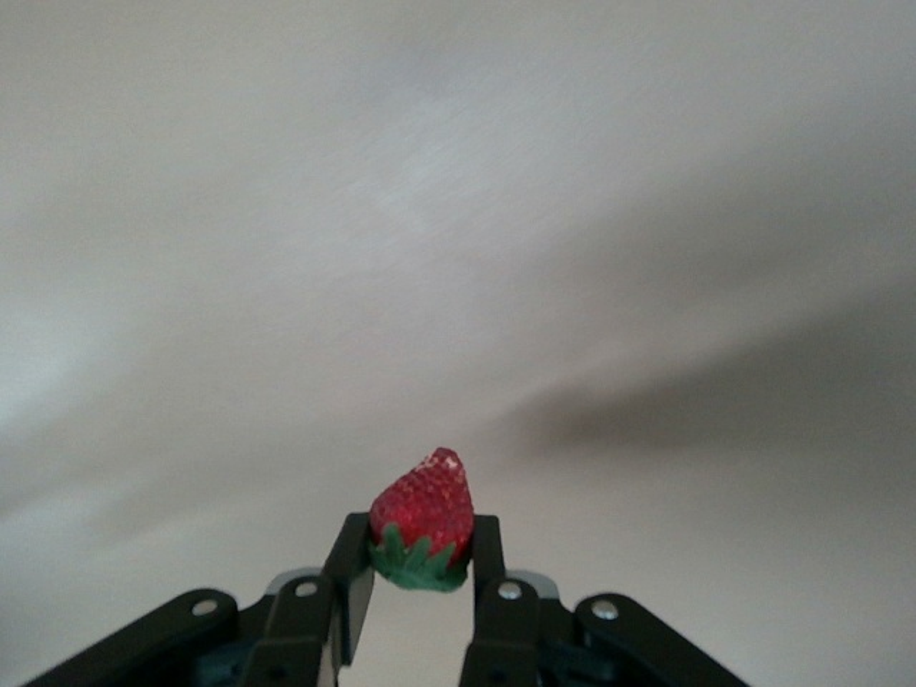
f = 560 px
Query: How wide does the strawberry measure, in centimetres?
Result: About 2.7 centimeters.
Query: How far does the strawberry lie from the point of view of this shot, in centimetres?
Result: About 13.8 centimeters.
